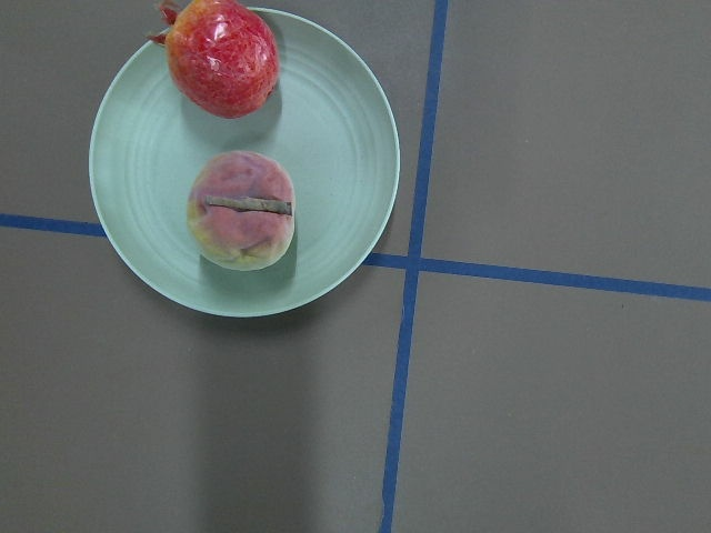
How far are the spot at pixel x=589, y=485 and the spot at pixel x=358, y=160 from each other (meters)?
0.312 meters

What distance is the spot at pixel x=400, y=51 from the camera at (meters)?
0.410 meters

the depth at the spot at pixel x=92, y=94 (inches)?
16.1 inches

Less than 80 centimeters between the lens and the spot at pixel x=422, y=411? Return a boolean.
true

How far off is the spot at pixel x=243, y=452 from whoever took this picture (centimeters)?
40.2 centimeters

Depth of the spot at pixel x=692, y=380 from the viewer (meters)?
0.402 meters

